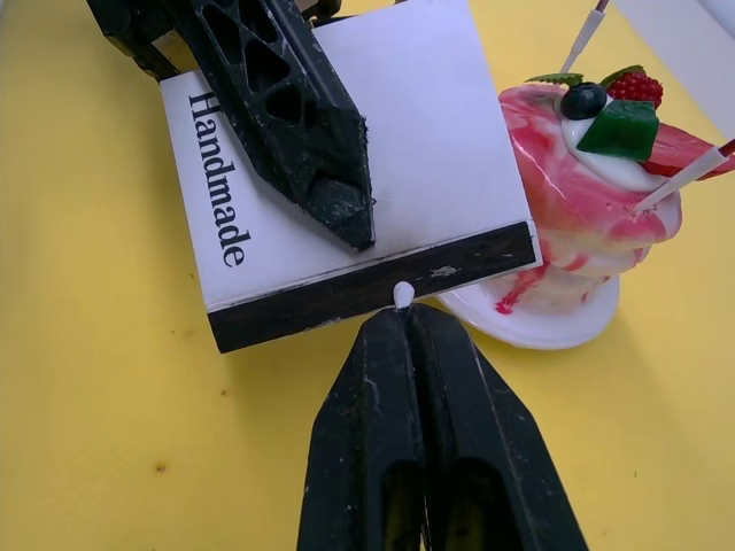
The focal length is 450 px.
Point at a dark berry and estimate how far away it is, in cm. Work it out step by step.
Location: (586, 98)
Endpoints: (562, 101), (605, 101)
Apparent size = 605 - 562 = 43 px
Real size ≈ 1.5 cm
Distance = focal length × real size / apparent size = 450 × 1.5 / 43 = 15.7 cm
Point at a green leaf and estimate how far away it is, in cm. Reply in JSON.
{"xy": [616, 75], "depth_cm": 16.9}
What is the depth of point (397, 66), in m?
0.12
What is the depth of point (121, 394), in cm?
14.2
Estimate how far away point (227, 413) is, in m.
0.15
